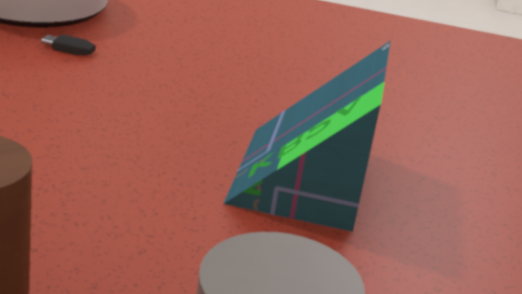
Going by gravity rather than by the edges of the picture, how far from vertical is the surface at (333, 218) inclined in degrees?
0
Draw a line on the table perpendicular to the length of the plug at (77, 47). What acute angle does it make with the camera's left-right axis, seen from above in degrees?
80
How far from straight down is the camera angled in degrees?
62
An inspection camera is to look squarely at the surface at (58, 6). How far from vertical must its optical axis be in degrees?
90
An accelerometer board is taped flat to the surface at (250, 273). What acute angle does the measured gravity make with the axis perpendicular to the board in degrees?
0
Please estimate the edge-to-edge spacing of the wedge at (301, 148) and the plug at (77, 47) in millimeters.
104
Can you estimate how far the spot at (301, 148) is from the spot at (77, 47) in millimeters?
165
